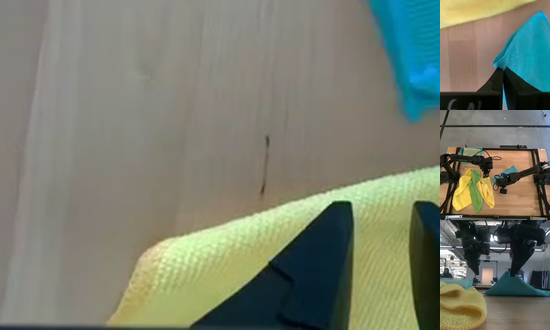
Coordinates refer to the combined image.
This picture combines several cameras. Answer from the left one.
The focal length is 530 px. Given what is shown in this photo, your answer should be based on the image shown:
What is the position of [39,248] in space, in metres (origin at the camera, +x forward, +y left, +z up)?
(0.182, 0.055, -0.026)

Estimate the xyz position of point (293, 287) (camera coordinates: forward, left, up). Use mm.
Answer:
(69, -10, -16)

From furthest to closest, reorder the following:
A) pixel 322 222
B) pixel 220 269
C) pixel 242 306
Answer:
pixel 220 269, pixel 322 222, pixel 242 306

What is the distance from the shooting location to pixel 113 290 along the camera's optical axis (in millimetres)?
184

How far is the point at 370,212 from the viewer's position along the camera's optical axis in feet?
0.575

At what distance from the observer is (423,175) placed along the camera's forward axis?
177 millimetres

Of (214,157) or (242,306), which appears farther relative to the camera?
(214,157)

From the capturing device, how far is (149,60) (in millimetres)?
178

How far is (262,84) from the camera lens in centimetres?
17.9

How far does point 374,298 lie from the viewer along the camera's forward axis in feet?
0.589

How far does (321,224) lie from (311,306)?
3.0 cm

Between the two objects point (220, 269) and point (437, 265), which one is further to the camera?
point (220, 269)

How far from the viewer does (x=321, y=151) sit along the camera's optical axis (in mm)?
182

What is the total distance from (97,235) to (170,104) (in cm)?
4.8

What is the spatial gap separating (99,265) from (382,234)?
0.094 meters

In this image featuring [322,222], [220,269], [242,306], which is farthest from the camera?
[220,269]

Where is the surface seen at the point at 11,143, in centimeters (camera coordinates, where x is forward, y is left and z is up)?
(17.9, 6.2, 0.7)

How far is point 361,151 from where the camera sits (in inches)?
7.17

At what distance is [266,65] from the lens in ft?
0.587

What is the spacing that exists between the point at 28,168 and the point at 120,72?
0.041 metres

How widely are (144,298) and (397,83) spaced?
111mm

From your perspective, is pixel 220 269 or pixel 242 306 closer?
pixel 242 306

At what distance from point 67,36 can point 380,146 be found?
4.33 inches
